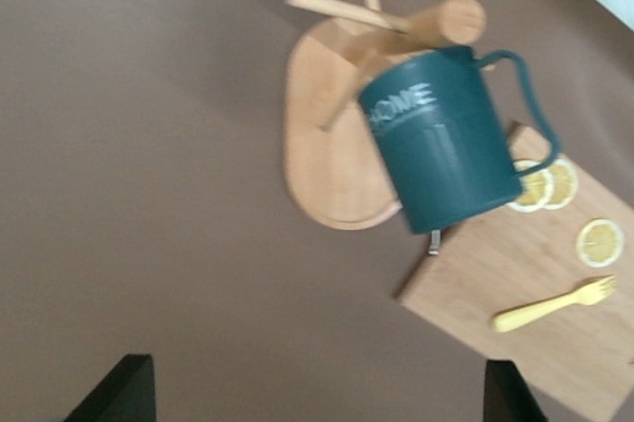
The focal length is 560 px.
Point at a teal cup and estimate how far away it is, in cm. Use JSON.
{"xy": [429, 112], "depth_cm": 31.4}
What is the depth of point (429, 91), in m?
0.31
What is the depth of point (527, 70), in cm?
60.2
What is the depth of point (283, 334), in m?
0.60
